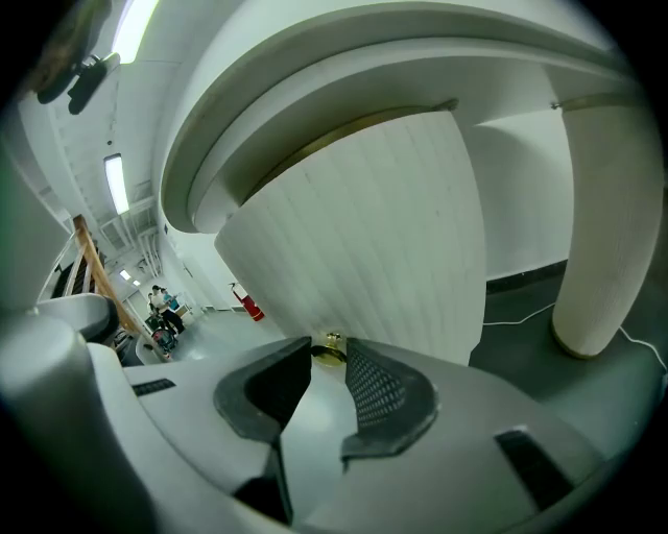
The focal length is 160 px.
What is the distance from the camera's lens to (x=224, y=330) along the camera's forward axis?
5.833 ft

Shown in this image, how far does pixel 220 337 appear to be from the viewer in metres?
1.638

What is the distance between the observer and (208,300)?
8.798 feet

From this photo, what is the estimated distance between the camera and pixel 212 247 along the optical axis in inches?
54.78

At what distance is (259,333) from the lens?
1.380m

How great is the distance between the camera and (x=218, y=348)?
1.420 m

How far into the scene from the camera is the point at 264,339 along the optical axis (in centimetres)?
125.7

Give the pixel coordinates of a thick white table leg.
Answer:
(605,239)

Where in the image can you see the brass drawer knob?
[331, 348]

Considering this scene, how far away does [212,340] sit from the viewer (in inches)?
65.69
